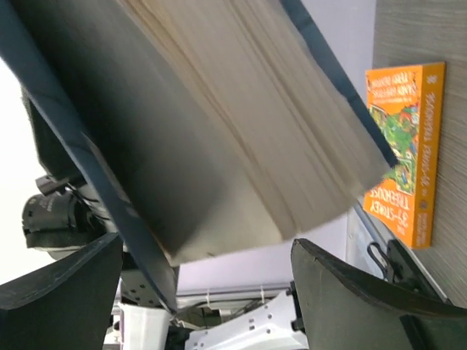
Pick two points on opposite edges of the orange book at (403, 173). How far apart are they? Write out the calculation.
Physical span: about 19.5 cm
Edges: (402, 240), (405, 66)
Span in pixels = sqrt((405 - 402)^2 + (240 - 66)^2) = 174 px
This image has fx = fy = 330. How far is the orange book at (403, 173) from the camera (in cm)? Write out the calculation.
Distance from the camera = focal length * physical span / span in pixels = 330 * 19.5 / 174 = 37.0 cm
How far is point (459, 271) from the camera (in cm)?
32.1
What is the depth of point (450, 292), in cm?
34.1
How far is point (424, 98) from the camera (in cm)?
31.9
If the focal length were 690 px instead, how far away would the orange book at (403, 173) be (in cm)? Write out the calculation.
Distance from the camera = focal length * physical span / span in pixels = 690 * 19.5 / 174 = 77.3 cm
